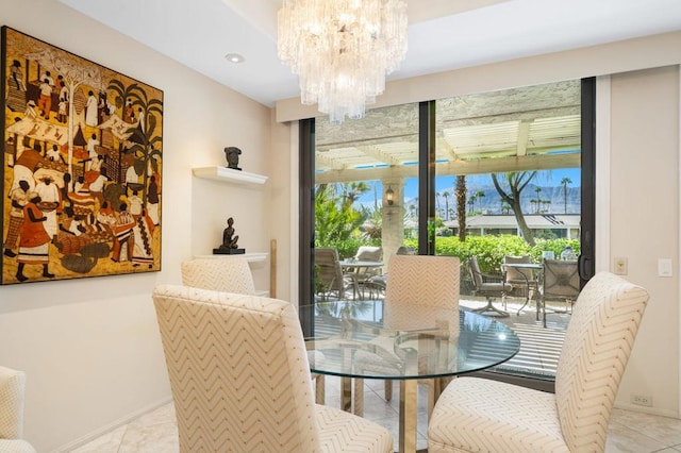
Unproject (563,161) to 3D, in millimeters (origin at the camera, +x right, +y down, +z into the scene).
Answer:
(1670, -490, 2924)

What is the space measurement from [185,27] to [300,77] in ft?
2.94

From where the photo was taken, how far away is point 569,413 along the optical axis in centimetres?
134

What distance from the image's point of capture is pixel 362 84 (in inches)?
80.0

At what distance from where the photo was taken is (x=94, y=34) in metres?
2.31

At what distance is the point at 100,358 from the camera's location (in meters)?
2.34

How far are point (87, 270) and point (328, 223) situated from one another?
2.07 meters

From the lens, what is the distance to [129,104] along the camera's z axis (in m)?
2.48

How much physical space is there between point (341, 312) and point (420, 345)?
0.77m

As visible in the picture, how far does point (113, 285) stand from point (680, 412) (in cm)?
368

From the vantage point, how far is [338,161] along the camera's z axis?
12.4 ft

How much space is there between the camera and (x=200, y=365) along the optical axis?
42.1 inches

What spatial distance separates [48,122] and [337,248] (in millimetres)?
2402

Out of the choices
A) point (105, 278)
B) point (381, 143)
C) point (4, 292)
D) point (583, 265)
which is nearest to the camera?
point (4, 292)

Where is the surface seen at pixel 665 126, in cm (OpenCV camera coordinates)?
(214, -66, 257)

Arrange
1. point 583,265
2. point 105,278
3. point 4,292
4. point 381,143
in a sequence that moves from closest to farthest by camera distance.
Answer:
point 4,292
point 105,278
point 583,265
point 381,143

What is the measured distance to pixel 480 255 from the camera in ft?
10.4

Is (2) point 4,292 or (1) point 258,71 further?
(1) point 258,71

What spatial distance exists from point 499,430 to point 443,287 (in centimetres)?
131

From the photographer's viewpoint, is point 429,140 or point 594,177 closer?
point 594,177

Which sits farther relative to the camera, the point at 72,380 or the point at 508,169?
the point at 508,169

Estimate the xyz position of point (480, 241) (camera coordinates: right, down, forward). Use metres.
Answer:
(1.14, 0.13, 3.17)

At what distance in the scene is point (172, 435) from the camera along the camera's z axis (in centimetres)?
232
